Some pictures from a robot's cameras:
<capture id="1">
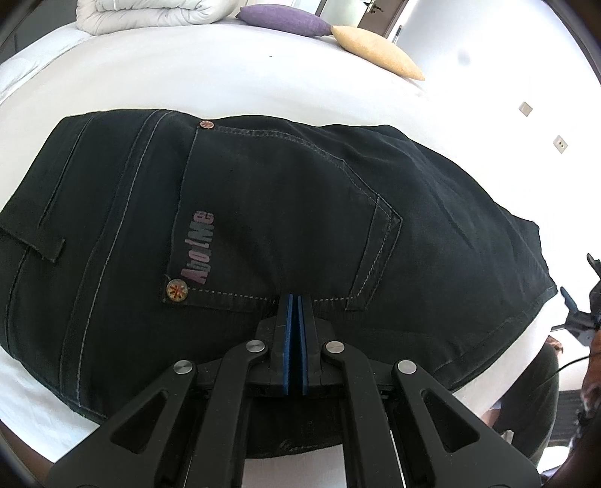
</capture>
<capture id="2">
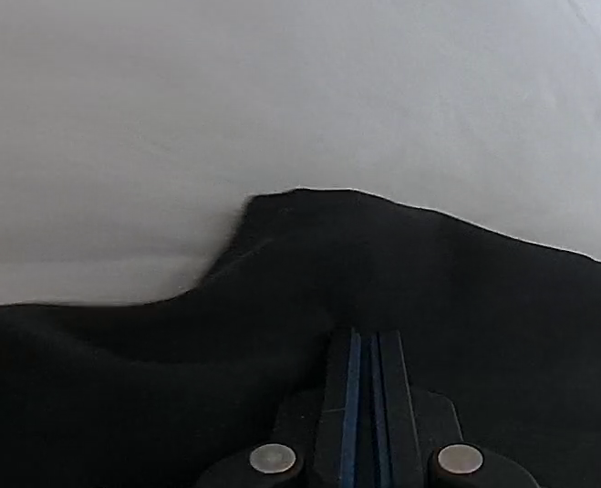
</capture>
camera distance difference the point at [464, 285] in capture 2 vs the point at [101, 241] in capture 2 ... 2.9 cm
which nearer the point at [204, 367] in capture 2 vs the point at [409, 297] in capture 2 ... the point at [204, 367] in capture 2
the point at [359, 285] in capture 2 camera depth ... 12.9 cm
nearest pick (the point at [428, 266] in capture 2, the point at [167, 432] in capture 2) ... the point at [167, 432] in capture 2
